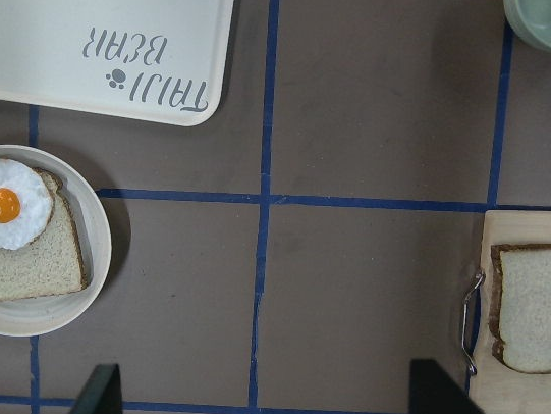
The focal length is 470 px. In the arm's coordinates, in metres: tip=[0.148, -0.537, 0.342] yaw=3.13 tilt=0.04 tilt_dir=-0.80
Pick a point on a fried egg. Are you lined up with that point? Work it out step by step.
Fried egg: at (6, 201)
Spot straight below the gripper: (248, 233)
Offset right in the picture ≈ -0.241 m
Offset up in the picture ≈ 0.040 m
Picture right, in the arm's axes = (cos(yaw), sin(yaw)) = (cos(3.13), sin(3.13)) = (-1.000, 0.012)
Picture up, in the arm's axes = (-sin(yaw), cos(yaw)) = (-0.012, -1.000)
Move = offset right × picture right + offset up × picture up = -0.241 × (-1.000, 0.012) + 0.040 × (-0.012, -1.000) = (0.241, -0.043) m
Goal = tip + move = (0.148, -0.537) + (0.241, -0.043) = (0.389, -0.580) m
Length of the move = √(0.241² + (-0.043)²) = 0.245 m
Lined up (within 0.02 m)? 0.245 ≥ 0.02, so no
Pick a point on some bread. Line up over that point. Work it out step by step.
Bread: at (520, 312)
Spot straight below the gripper: (248, 233)
Offset right in the picture ≈ 0.280 m
Offset up in the picture ≈ -0.082 m
Picture right, in the arm's axes = (cos(yaw), sin(yaw)) = (cos(3.13), sin(3.13)) = (-1.000, 0.012)
Picture up, in the arm's axes = (-sin(yaw), cos(yaw)) = (-0.012, -1.000)
Move = offset right × picture right + offset up × picture up = 0.280 × (-1.000, 0.012) + (-0.082) × (-0.012, -1.000) = (-0.279, 0.085) m
Goal = tip + move = (0.148, -0.537) + (-0.279, 0.085) = (-0.131, -0.452) m
Length of the move = √((-0.279)² + 0.085²) = 0.292 m
Lined up to begin with (within 0.02 m)? 0.292 ≥ 0.02, so no
